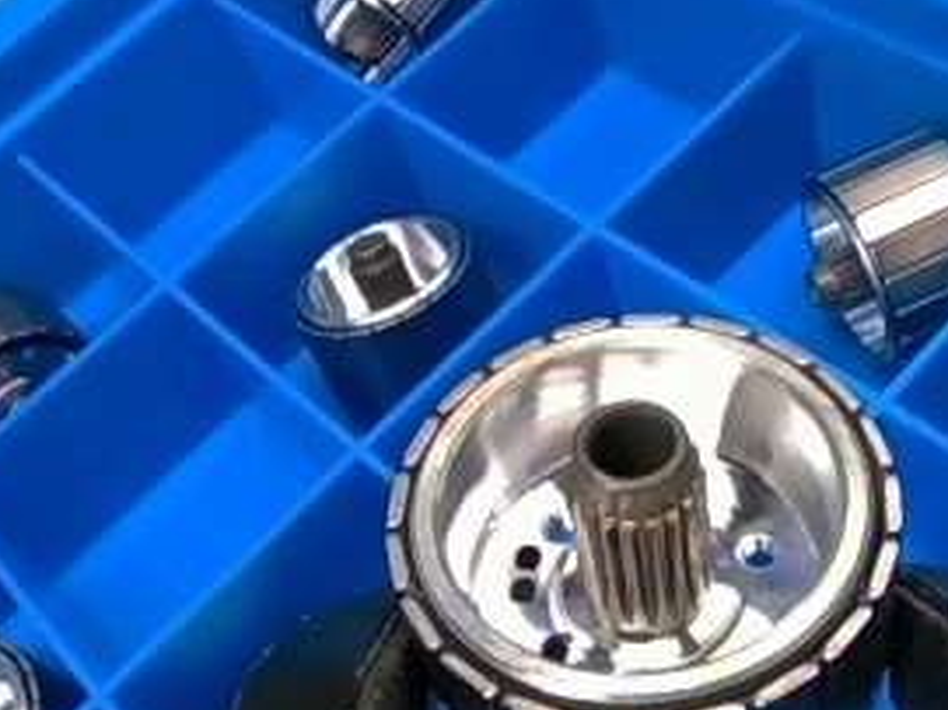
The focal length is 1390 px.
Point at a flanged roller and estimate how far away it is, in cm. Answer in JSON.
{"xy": [641, 540], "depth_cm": 9.6}
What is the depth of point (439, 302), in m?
0.244
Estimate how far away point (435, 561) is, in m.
0.103
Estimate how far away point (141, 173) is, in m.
0.291
